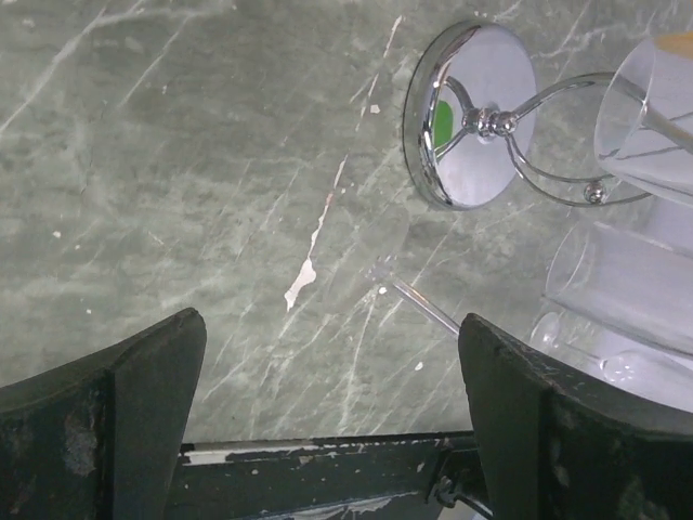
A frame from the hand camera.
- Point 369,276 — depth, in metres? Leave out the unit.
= 0.369
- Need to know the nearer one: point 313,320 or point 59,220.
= point 59,220
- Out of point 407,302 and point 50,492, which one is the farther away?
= point 407,302
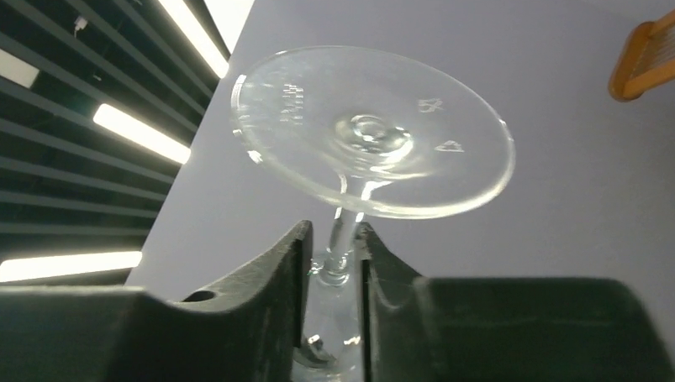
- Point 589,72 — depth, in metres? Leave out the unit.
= 0.583
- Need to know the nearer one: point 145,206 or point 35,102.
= point 35,102
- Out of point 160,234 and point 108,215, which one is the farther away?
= point 108,215
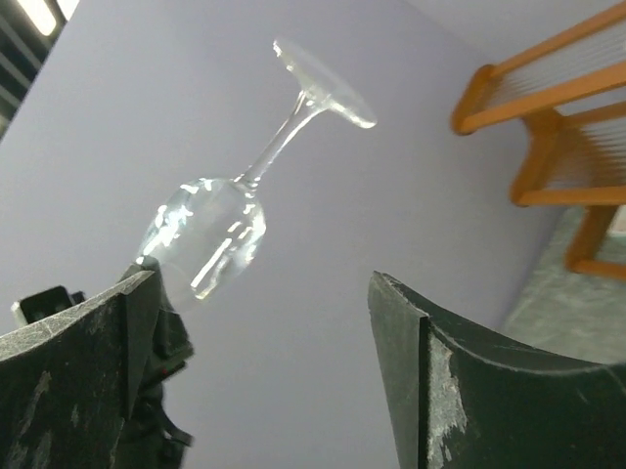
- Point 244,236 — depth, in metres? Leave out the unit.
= 0.266
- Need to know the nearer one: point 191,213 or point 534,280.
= point 191,213
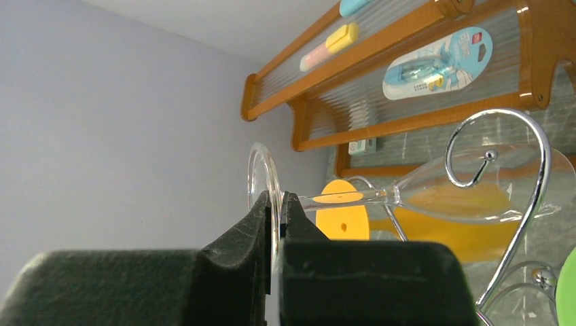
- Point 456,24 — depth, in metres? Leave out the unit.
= 0.377
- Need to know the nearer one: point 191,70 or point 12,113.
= point 12,113
